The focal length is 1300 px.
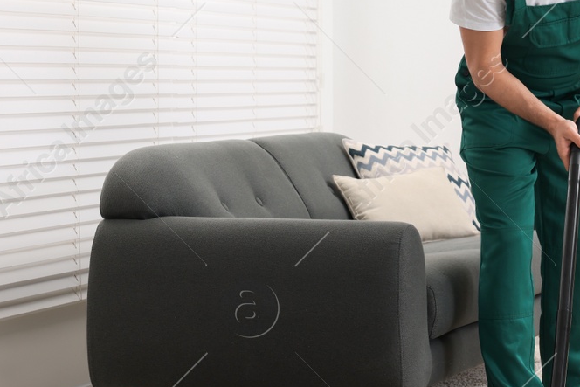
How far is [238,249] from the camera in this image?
8.81 ft

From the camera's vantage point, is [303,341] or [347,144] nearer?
[303,341]

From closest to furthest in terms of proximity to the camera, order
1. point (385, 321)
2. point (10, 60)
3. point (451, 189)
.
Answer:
point (385, 321)
point (10, 60)
point (451, 189)

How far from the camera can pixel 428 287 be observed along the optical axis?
2750 millimetres

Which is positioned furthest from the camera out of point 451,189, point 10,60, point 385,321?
point 451,189

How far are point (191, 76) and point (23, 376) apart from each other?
108cm

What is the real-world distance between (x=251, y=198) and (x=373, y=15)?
6.35 feet

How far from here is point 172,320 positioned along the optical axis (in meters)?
2.73

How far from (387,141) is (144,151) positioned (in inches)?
84.6

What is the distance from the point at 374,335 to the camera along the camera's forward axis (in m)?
2.59

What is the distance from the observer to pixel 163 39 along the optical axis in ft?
12.2

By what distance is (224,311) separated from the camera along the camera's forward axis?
2.69 metres

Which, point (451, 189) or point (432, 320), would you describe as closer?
point (432, 320)

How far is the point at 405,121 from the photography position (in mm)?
4868

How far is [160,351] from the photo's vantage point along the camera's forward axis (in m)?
2.75

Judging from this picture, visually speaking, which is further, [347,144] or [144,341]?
[347,144]

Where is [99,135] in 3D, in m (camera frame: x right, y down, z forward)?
(-0.50, -0.15, 3.48)

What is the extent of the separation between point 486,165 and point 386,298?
0.40 m

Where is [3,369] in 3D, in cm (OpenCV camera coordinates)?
(-67, 42, 318)

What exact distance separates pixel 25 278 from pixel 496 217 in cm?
120

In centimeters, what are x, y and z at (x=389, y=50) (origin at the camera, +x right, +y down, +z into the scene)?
(37, -54, 486)

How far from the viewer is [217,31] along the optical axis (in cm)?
403

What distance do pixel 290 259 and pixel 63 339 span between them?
38.7 inches
